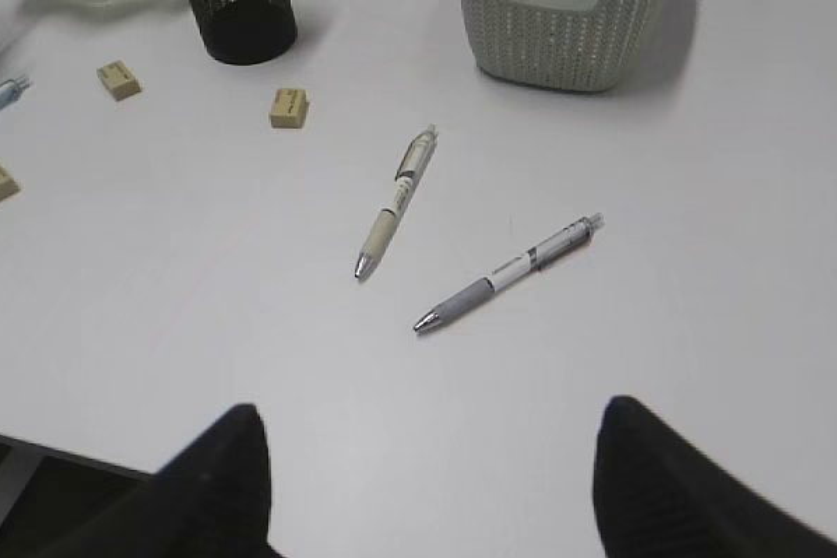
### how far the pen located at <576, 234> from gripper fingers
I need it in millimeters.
Around 322 mm

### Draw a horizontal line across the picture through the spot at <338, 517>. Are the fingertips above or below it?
Above

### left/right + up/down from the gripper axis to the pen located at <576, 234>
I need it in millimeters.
Right 93 mm, down 60 mm

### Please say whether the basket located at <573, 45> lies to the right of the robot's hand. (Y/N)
Y

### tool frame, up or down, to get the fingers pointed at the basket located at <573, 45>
Up

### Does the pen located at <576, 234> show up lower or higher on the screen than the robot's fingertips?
Higher

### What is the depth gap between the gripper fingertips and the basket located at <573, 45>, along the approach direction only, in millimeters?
Around 404 mm

